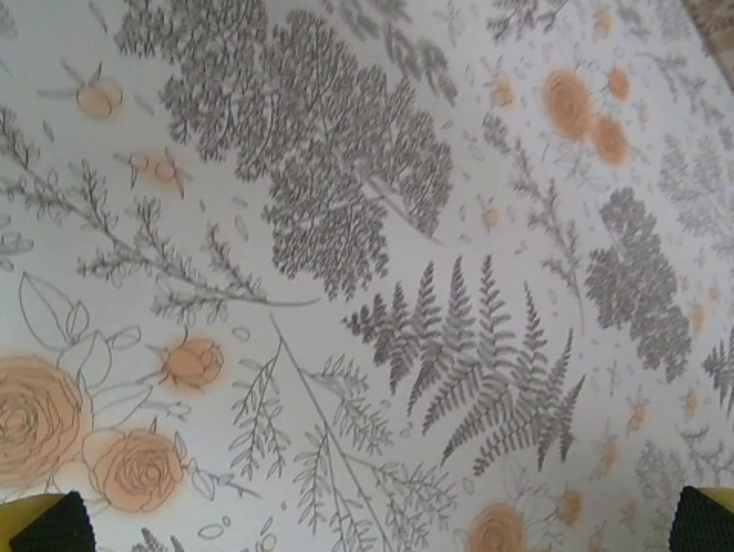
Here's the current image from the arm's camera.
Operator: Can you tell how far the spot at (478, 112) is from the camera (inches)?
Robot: 11.8
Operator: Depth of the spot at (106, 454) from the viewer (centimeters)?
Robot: 19.1
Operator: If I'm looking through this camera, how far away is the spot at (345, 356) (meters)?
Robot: 0.244
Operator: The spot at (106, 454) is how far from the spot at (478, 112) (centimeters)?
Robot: 22.5
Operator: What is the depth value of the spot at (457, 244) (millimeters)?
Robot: 283
